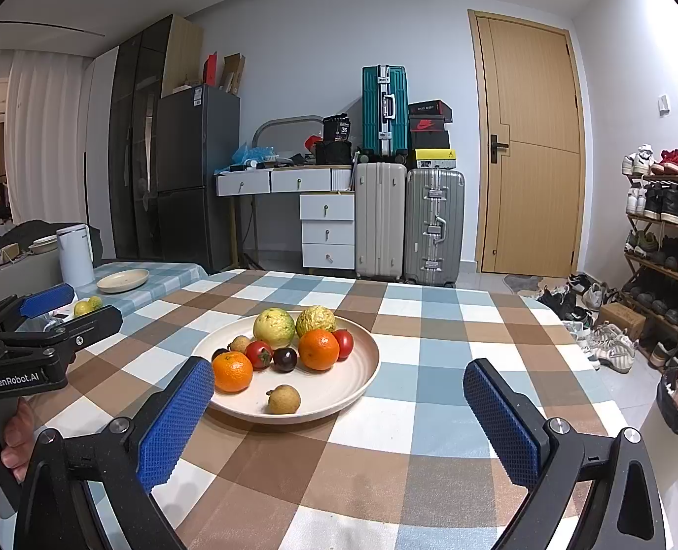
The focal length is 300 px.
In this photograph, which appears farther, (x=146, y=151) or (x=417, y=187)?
(x=146, y=151)

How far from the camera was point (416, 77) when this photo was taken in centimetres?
258.0

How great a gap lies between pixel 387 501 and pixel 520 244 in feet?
11.014

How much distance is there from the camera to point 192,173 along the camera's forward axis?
100.86 inches

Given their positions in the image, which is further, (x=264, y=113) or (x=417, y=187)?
(x=264, y=113)

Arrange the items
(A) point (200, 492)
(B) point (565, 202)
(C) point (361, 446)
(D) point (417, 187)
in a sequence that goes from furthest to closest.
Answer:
1. (B) point (565, 202)
2. (D) point (417, 187)
3. (C) point (361, 446)
4. (A) point (200, 492)

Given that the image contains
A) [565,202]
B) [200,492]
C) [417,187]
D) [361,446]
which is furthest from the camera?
[565,202]

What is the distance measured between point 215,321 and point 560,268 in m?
3.611

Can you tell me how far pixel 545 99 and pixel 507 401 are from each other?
12.229 ft

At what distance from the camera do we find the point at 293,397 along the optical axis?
11.50 inches

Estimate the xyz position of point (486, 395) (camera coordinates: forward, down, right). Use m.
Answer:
(0.093, 0.043, 0.053)

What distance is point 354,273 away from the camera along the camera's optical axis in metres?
2.427

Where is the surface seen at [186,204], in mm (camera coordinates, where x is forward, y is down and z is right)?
(2680, -702, -1511)

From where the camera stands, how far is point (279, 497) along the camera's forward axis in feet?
0.648

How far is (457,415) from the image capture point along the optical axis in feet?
0.952

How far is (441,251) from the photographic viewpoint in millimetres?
2145

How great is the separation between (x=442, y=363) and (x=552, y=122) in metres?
3.475

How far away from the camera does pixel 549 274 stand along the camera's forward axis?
2877mm

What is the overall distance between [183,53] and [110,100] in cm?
122.4

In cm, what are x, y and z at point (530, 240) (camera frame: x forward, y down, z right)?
(284.0, -38.3, 210.3)

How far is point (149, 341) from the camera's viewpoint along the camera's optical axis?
17.02 inches

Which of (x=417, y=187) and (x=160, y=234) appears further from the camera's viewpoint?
(x=160, y=234)

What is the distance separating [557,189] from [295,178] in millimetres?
2775
